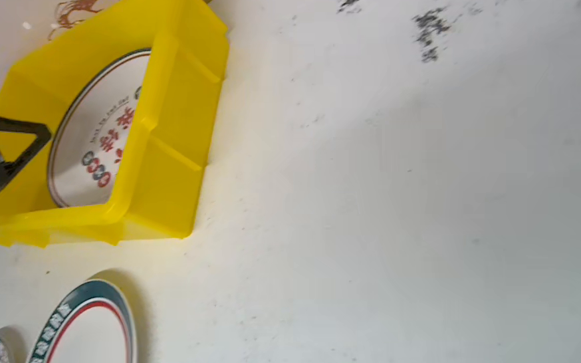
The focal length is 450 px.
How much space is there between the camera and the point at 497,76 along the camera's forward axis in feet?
1.030

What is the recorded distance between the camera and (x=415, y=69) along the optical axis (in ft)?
1.154

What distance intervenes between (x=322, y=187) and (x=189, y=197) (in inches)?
5.33

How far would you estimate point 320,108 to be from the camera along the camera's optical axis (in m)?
0.390

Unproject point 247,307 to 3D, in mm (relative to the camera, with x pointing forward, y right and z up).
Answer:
(356, -35, -92)

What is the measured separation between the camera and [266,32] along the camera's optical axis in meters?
0.468

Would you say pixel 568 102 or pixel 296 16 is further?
pixel 296 16

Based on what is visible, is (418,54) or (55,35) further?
(55,35)

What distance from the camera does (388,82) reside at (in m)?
0.360

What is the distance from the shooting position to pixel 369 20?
0.395 m

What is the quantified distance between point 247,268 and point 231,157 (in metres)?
0.107

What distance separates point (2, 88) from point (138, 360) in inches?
17.05

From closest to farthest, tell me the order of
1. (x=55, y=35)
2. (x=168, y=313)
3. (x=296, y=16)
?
(x=168, y=313)
(x=296, y=16)
(x=55, y=35)

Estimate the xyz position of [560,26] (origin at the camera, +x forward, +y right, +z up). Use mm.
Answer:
(303, 172, 95)

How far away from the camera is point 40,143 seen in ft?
1.308

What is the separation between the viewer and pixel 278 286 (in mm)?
348

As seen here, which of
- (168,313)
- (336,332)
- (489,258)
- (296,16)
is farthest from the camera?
(296,16)

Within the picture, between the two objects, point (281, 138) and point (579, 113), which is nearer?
point (579, 113)

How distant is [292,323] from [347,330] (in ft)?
0.140

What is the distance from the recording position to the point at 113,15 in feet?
1.613

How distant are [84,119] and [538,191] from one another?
0.470 metres

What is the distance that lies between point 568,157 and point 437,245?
8.7 centimetres

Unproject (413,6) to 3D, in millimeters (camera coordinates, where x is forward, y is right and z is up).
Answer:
(374, 99, 135)
